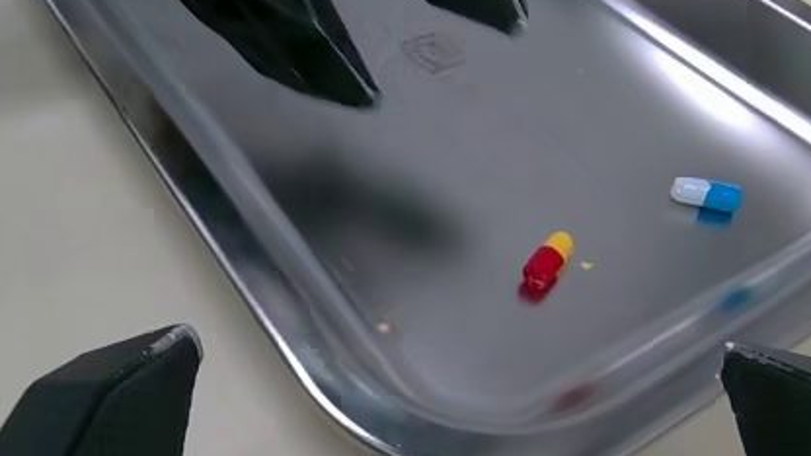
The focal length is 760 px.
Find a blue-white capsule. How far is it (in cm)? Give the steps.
Pixel: (718, 195)
Opposite edges: (671, 187), (742, 201)
Size in the image = √((742 − 671)² + (201 − 187)²) = 72 px
Physical size ≈ 2.0 cm
Distance from the camera = focal length × physical size ÷ size in the image = 760 × 2.0 ÷ 72 = 21.1 cm
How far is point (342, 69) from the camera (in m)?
0.155
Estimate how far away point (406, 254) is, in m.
0.202
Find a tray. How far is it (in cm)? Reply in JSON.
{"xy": [375, 232], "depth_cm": 20.6}
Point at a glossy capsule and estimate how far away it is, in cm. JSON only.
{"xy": [544, 267], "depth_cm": 19.5}
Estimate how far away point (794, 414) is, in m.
0.086
